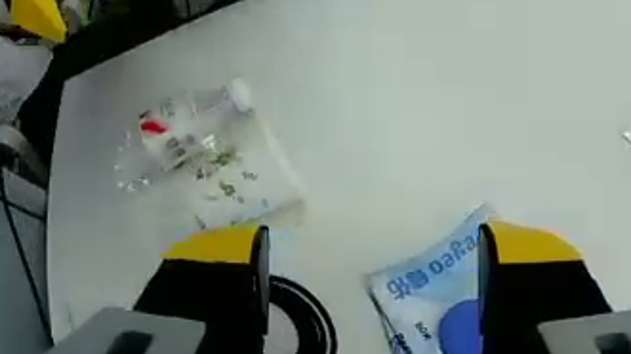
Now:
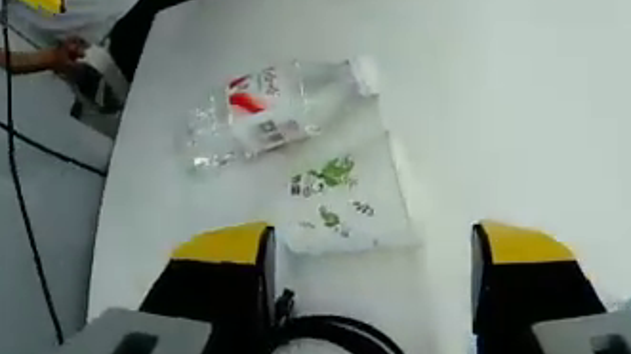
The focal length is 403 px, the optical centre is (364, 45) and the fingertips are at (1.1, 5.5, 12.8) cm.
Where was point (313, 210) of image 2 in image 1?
[216, 191]
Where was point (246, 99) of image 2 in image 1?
[153, 124]
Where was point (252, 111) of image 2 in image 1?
[159, 132]
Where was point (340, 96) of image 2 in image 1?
[224, 113]
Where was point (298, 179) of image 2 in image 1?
[200, 170]
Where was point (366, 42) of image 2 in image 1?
[241, 75]
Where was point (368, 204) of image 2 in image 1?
[257, 183]
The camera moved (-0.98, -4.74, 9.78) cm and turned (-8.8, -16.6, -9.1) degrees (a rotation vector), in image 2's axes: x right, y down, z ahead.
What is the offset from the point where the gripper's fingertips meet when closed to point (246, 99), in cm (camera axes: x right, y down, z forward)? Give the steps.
In image 1: (153, 124)
Lens distortion: noticeable, but triangulation still works here
Without the rotation = (153, 124) rotated by (8.8, 16.6, 9.1) degrees = (283, 35)
Disparity in y = 35 − 99 = -64 px
Pixels from centre = 35 − 45 = -10 px
Depth = (focal length × move down − pixels from centre × move ahead) ÷ disparity = (403 × (-4.74) − (-10) × 9.78) ÷ (-64) = (-1910.22 − (-97.8)) ÷ (-64) = -1812.42 ÷ (-64) = 28.3 cm
Right of the camera ≈ -8.6 cm
Down from the camera ≈ 4.0 cm
Offset = (right, down, depth) − fingertips = (-8.6, 4.0, 28.3) − (1.1, 5.5, 12.8) = (-9.7, -1.5, 15.5) cm
Would closing now pinch that exact spot? no
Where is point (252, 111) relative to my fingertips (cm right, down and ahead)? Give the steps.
In image 1: (159, 132)
Lens distortion: noticeable, but triangulation still works here
Without the rotation = (159, 132) rotated by (8.8, 16.6, 9.1) degrees = (287, 42)
Disparity in y = 42 − 111 = -69 px
Pixels from centre = 42 − 45 = -3 px
Depth = (focal length × move down − pixels from centre × move ahead) ÷ disparity = (403 × (-4.74) − (-3) × 9.78) ÷ (-69) = (-1910.22 − (-29.34)) ÷ (-69) = -1880.88 ÷ (-69) = 27.3 cm
Right of the camera ≈ -7.9 cm
Down from the camera ≈ 4.6 cm
Offset = (right, down, depth) − fingertips = (-7.9, 4.6, 27.3) − (1.1, 5.5, 12.8) = (-9.0, -0.9, 14.5) cm
Would closing now pinch that exact spot? no
